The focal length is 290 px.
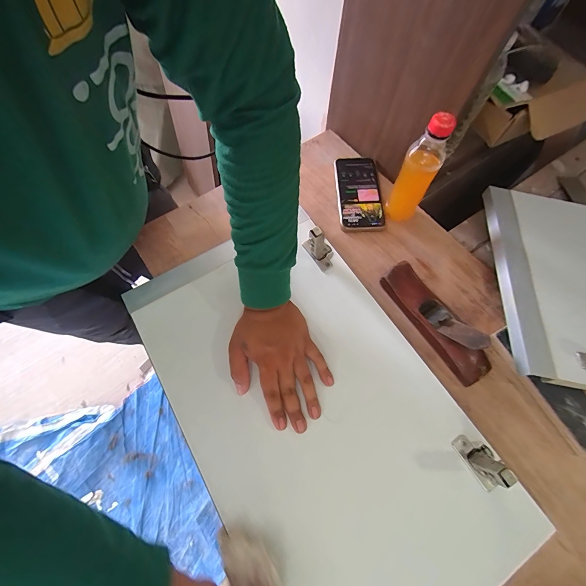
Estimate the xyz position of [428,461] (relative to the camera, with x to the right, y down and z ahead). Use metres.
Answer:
(0.165, 0.205, 0.357)

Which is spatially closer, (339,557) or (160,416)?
(339,557)

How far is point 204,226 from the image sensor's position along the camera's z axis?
0.515 meters

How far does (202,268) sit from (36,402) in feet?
3.268

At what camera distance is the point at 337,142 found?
23.61 inches

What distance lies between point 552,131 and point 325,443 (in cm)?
66.9

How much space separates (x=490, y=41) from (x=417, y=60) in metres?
0.104

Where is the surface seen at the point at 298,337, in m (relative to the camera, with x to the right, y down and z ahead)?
(0.008, 0.058, 0.384)

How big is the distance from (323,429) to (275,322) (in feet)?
0.488

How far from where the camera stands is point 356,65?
0.474 metres

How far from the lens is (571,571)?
335 millimetres

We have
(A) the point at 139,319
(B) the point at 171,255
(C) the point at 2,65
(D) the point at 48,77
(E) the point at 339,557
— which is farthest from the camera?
(B) the point at 171,255

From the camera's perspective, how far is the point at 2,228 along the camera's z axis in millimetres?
194

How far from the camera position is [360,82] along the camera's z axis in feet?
1.597

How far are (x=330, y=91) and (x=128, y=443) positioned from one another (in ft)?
3.911

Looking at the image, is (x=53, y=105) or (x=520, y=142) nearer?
(x=53, y=105)

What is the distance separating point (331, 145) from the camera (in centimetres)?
59.8

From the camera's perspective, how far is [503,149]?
53.9 centimetres

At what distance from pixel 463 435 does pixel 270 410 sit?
24.2 cm

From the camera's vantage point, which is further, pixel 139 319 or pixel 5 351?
pixel 5 351

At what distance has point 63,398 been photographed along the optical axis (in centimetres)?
104.6

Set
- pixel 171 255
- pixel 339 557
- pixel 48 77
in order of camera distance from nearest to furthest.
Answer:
pixel 48 77
pixel 339 557
pixel 171 255

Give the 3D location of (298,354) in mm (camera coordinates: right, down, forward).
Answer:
(7, 79, 376)
